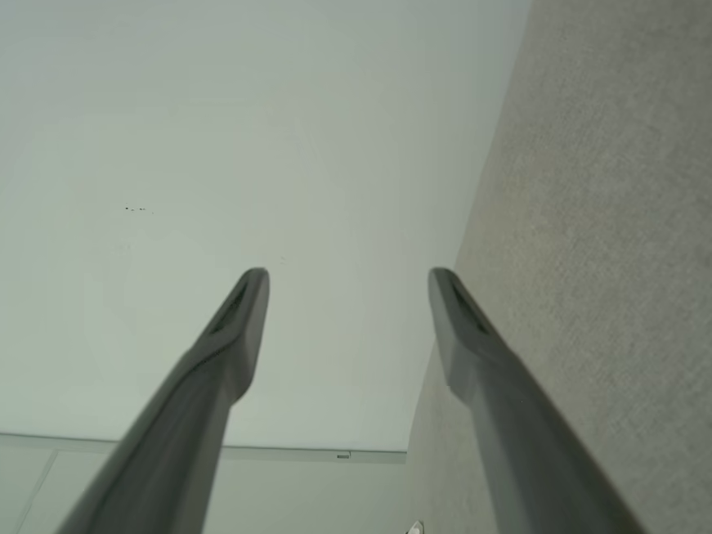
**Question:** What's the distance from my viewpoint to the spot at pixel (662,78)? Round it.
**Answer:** approximately 17 centimeters

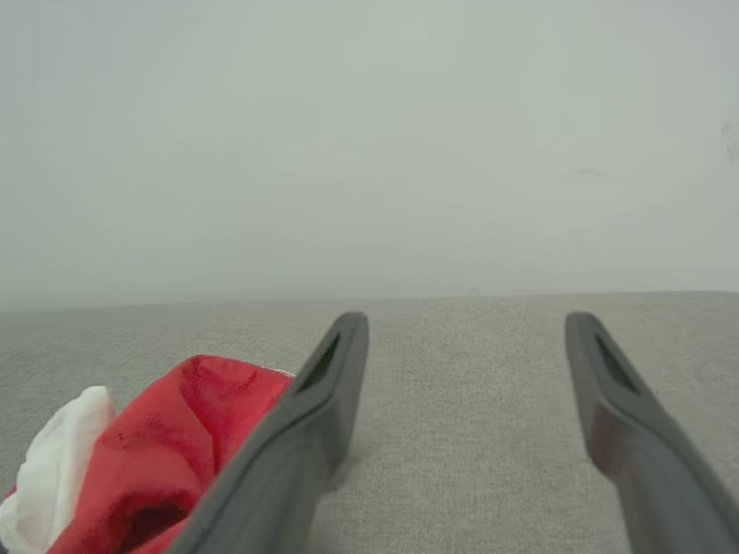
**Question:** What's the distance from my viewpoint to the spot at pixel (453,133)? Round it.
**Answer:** approximately 56 centimeters

